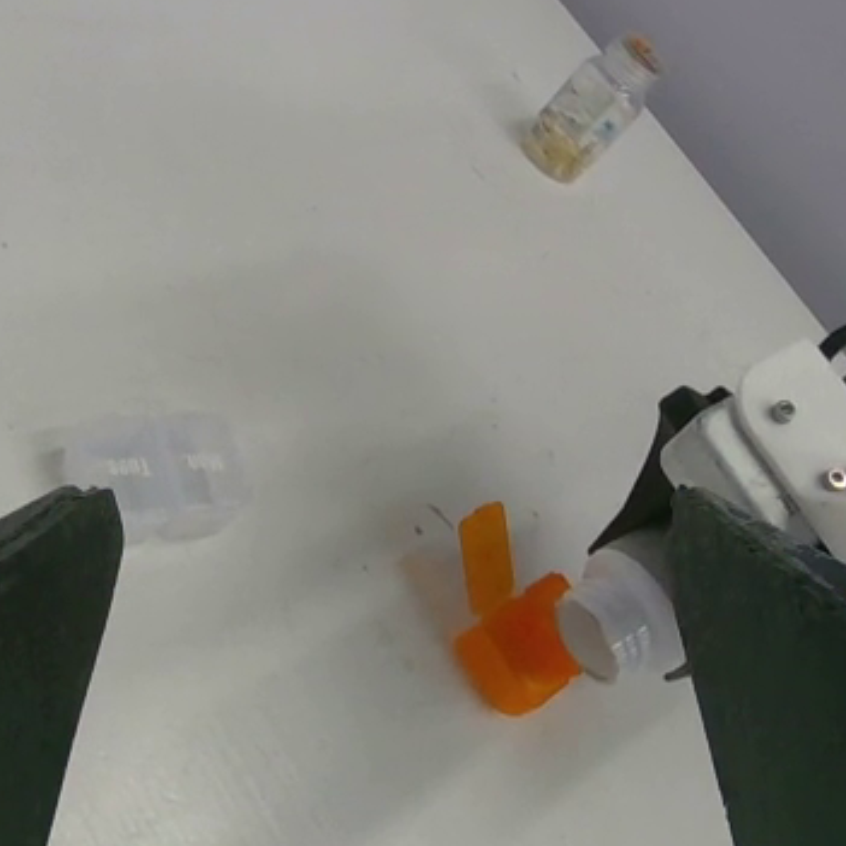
[INFO] the bottle at pixel (603, 95) tip-to-tip length (mm): 101
[INFO] the bottle at pixel (603, 95) aperture needed (mm): 45
[INFO] distant one of the white cap at pixel (618, 625), the bottle at pixel (603, 95): bottle
